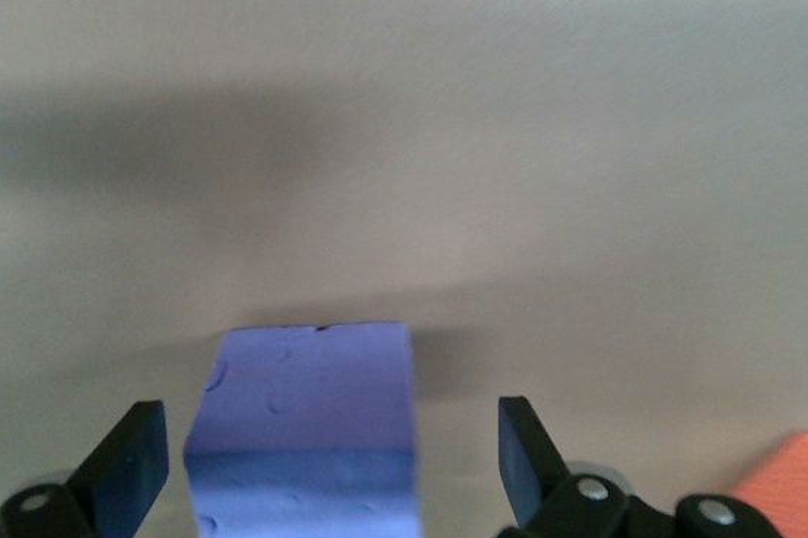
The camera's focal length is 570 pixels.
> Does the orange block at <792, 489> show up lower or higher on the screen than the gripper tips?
lower
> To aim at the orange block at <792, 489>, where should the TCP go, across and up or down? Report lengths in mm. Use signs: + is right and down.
(165, 50)
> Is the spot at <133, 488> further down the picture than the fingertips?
yes
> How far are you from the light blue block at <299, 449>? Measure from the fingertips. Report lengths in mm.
30
